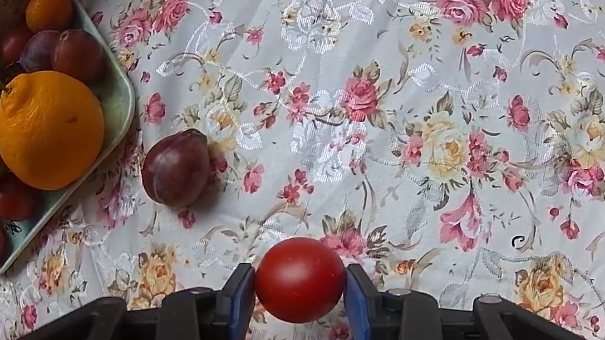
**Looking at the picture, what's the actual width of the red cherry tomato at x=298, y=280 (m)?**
Somewhere near 0.028 meters.

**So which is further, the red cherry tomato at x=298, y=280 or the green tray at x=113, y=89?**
Farther: the green tray

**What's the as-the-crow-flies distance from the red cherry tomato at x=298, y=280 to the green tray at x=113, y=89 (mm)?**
Close to 186 millimeters.

